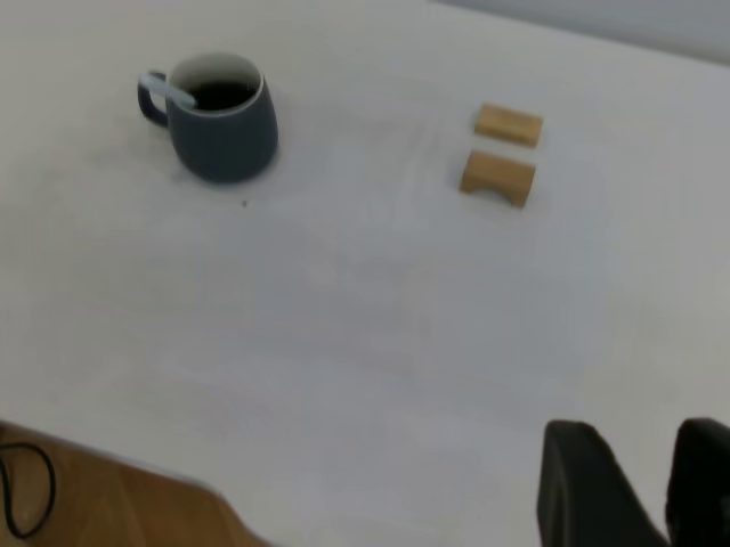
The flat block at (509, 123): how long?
63 mm
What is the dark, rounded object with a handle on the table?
A mug
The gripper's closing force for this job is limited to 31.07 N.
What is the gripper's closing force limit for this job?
The closing force limit is 31.07 N.
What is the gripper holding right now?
Nothing
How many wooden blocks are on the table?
There are two wooden blocks on the table.
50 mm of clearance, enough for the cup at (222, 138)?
no
